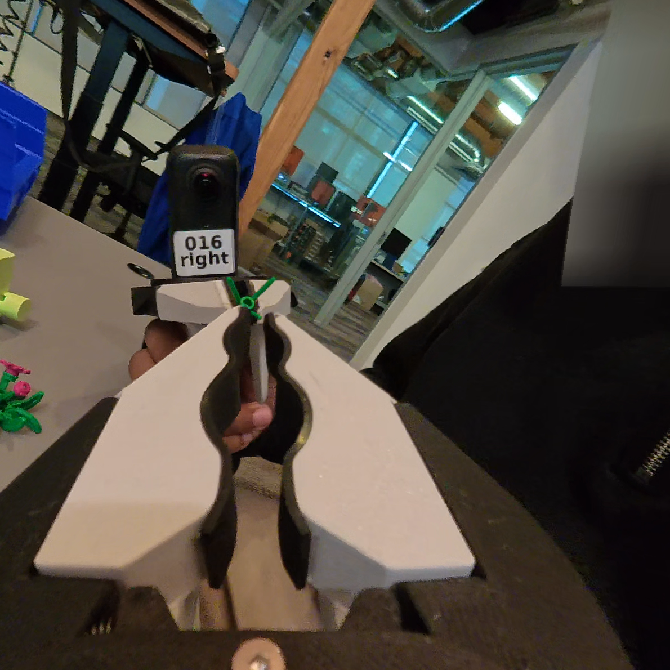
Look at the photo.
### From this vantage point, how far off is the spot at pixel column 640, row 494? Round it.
~24 cm.

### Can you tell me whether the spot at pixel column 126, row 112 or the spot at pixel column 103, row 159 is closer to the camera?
The spot at pixel column 103, row 159.

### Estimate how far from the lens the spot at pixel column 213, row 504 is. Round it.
~7 cm.

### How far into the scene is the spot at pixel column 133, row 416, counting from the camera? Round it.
~8 cm.

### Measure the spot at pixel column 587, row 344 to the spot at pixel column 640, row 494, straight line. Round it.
~9 cm.

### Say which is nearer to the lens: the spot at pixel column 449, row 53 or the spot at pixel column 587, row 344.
The spot at pixel column 587, row 344.

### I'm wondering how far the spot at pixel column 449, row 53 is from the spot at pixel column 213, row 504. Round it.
~490 cm.

